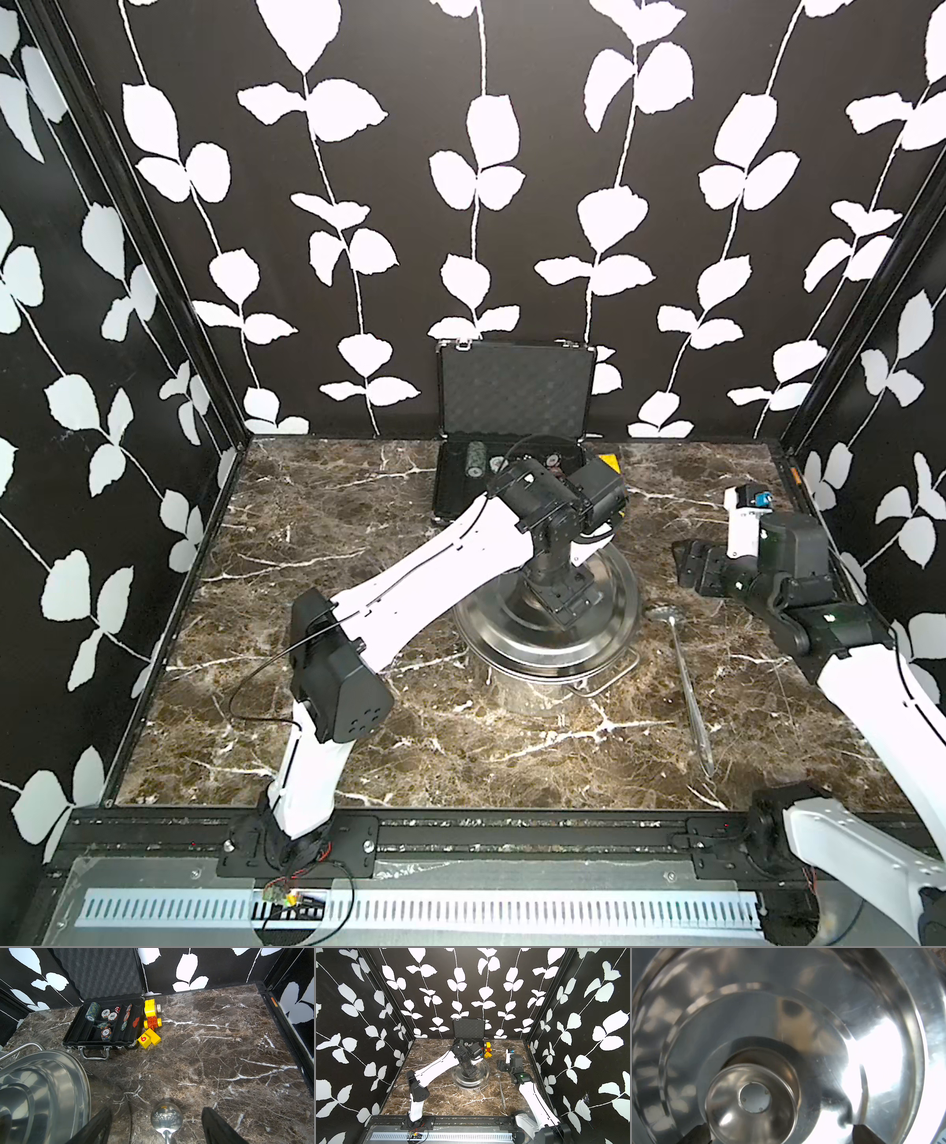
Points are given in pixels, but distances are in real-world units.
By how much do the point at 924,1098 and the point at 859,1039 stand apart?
57 mm

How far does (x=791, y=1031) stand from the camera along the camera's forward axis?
10.7cm

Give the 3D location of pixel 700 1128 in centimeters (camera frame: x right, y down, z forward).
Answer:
(-5.0, 4.3, 8.6)

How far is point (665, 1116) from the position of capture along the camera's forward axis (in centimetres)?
12.9

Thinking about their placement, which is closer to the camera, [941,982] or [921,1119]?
[941,982]

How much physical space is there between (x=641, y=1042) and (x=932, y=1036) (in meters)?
0.205

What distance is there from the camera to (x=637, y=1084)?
0.124m

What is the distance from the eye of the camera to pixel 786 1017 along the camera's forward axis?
10.6 cm

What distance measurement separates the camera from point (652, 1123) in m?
0.131

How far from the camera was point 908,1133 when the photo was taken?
0.118 meters

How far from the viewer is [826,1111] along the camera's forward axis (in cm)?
11.3

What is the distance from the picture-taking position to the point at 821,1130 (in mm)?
115

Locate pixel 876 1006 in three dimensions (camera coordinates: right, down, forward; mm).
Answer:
(56, -24, 105)

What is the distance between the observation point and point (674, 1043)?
11.6 cm

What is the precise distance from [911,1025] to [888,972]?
1.35 inches

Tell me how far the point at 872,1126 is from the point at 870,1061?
4.4 cm

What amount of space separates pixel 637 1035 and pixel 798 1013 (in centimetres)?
12.5

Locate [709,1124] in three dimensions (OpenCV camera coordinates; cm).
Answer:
(-5.0, 4.6, 9.7)

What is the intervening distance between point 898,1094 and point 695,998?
0.156 meters
